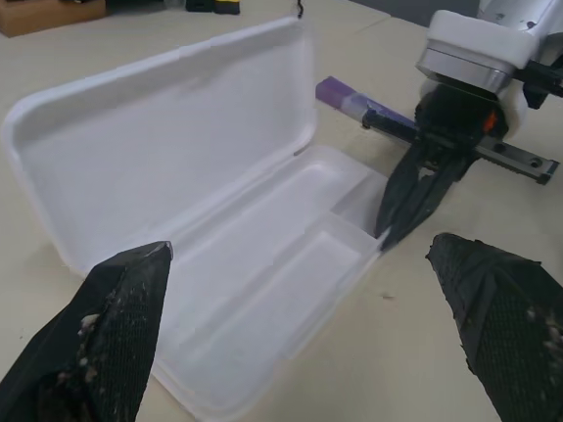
What distance is the spot at pixel (x=458, y=139) from the camera at?
Answer:
0.22 metres
Depth of the spot at pixel (x=170, y=86) from the viewer?
Answer:
0.20 metres
Need the farther of the spot at pixel (x=465, y=54) and the spot at pixel (x=114, y=399) from the camera.
Answer:
The spot at pixel (x=465, y=54)
Need depth of the spot at pixel (x=504, y=415) from the camera.
Answer:
0.07 metres
